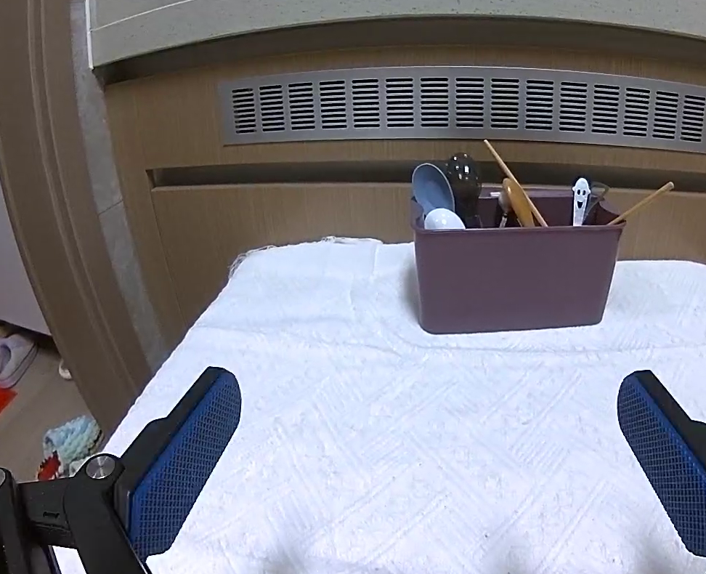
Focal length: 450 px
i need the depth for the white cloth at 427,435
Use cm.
It's about 30 centimetres away.
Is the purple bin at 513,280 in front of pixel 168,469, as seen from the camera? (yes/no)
No
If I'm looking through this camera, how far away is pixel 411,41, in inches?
That's 16 inches.
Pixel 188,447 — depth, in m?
Around 0.09 metres.
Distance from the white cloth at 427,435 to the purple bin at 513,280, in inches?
It comes to 6 inches.
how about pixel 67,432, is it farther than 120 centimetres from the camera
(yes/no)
No
